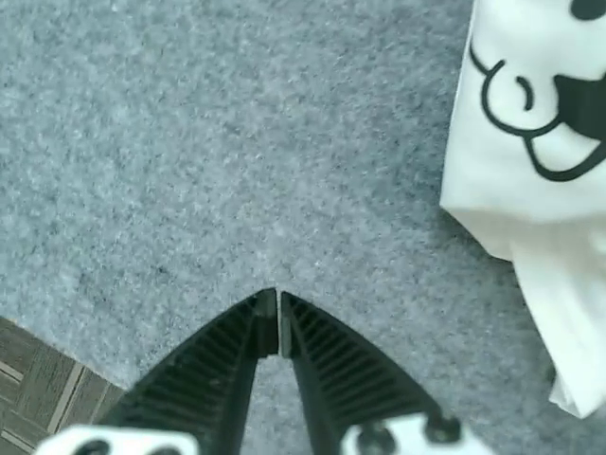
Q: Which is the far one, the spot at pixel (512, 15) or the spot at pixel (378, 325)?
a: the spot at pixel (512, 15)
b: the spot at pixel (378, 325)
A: b
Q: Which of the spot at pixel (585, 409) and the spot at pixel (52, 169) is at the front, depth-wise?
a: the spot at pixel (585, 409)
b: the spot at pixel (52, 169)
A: a
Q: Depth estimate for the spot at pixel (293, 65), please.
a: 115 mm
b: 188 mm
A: b
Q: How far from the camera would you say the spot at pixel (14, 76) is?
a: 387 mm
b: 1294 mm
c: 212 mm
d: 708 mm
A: c
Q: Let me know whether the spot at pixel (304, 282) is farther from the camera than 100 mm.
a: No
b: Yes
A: b
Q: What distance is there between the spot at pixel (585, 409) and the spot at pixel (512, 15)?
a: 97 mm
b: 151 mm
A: b
